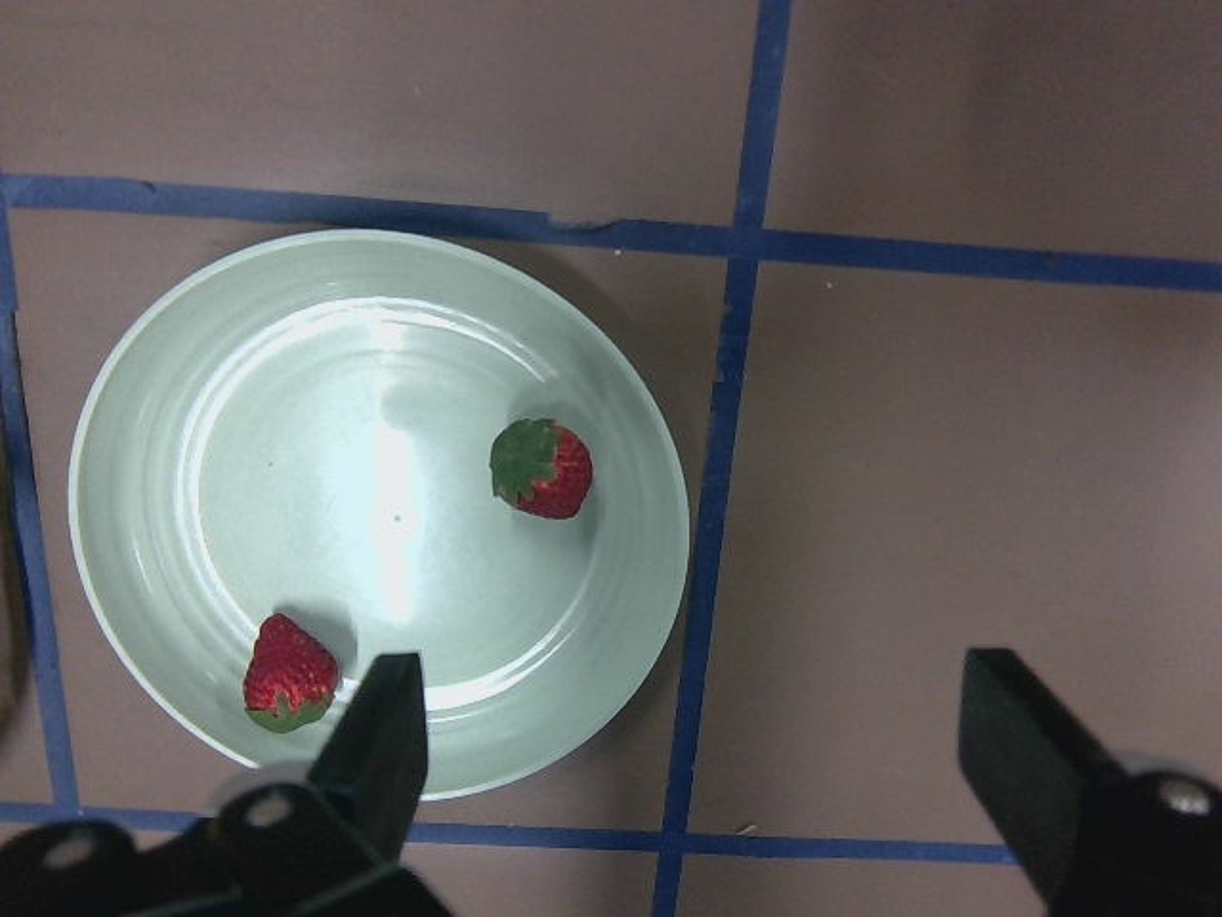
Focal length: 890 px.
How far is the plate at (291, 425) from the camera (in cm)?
28.2
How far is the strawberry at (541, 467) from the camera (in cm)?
28.0
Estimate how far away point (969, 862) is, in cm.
36.9
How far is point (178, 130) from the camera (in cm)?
27.2
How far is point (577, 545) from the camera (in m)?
0.311
